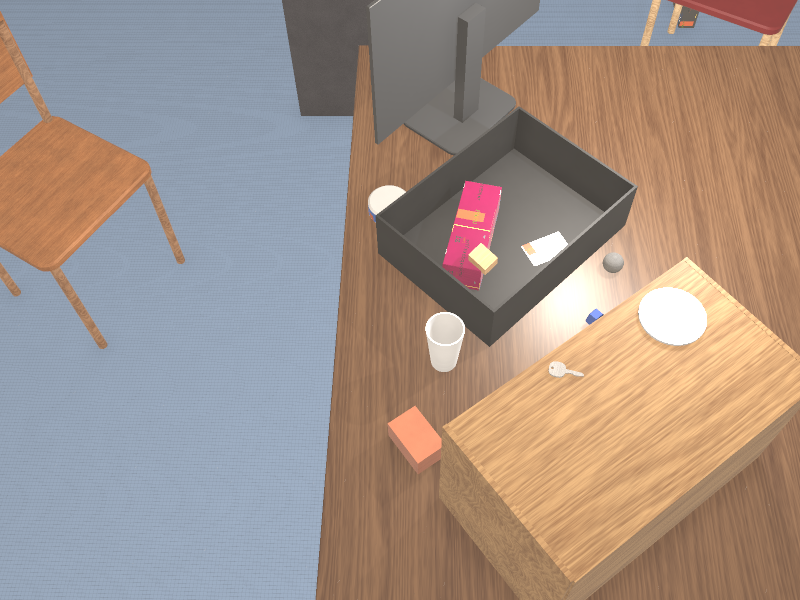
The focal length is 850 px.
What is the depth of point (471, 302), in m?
1.51
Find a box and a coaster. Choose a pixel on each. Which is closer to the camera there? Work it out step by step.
Box: at (472, 231), depth ≈ 163.2 cm
Coaster: at (672, 316), depth ≈ 126.8 cm
Comparison: 126.8 < 163.2
Answer: coaster
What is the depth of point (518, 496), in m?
1.13
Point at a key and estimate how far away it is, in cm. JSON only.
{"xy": [561, 370], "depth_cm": 122.5}
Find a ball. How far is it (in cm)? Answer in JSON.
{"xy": [613, 262], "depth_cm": 162.5}
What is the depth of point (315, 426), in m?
2.52
